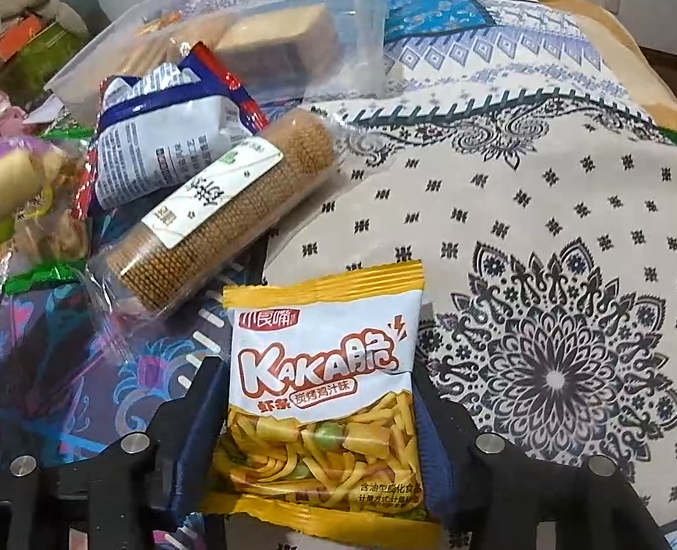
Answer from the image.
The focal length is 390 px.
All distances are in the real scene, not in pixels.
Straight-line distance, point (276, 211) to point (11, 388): 6.6in.
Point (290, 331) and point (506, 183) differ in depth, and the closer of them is point (290, 331).
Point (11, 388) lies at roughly 5.8in from the camera.
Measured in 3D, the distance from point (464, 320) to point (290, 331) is 2.3in.
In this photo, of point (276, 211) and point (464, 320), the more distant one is point (276, 211).
